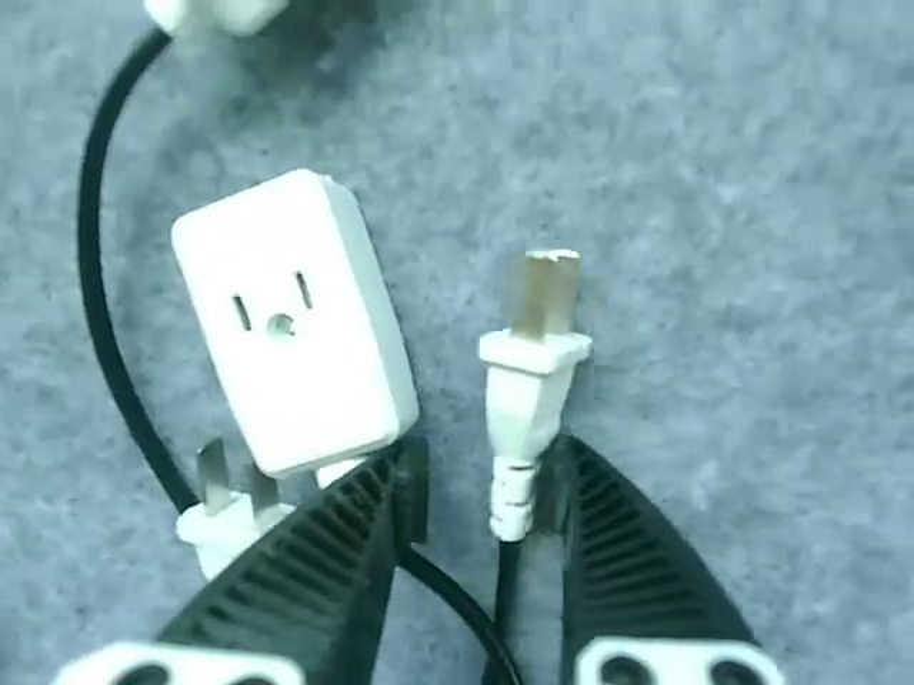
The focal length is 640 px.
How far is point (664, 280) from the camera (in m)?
0.121
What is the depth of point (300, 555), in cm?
9.2
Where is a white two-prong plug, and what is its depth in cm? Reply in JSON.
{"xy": [531, 357], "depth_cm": 11.2}
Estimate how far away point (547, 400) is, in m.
0.117
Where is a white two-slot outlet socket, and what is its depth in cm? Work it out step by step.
Pixel: (277, 260)
Endpoints: (252, 189), (348, 458)
Apparent size = √((348 - 252)² + (458 - 189)²) = 286 px
Real size ≈ 4.9 cm
Distance from the camera = focal length · real size / apparent size = 640 · 4.9 / 286 = 11.0 cm
